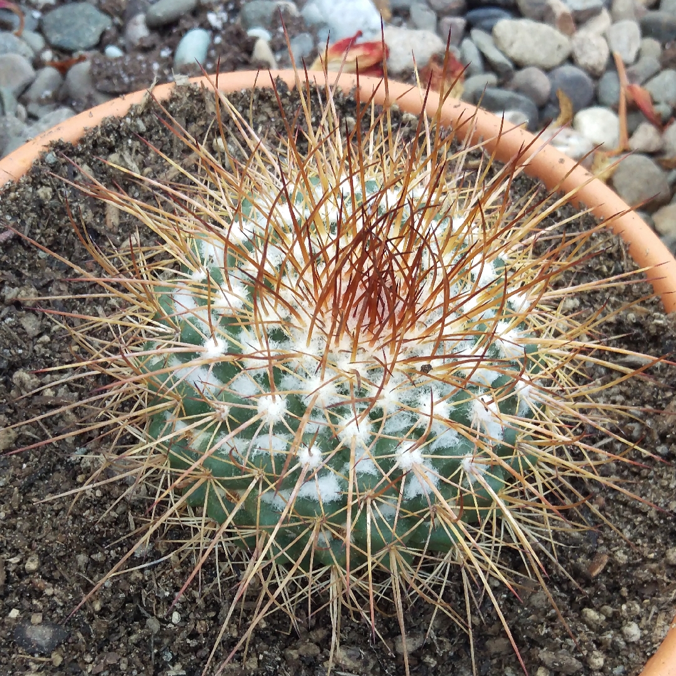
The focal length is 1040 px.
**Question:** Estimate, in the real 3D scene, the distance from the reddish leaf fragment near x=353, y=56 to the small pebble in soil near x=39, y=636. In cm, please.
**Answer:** 22.8 cm

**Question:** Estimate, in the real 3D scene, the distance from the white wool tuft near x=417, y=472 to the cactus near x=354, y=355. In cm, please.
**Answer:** 2.9 cm

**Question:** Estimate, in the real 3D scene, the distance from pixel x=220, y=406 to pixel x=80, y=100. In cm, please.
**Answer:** 21.9 cm

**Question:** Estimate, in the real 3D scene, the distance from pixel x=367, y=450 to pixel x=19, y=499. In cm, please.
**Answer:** 10.3 cm

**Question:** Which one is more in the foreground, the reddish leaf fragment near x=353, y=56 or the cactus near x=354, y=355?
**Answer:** the cactus

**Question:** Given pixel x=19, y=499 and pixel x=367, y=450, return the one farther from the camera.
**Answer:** pixel x=19, y=499

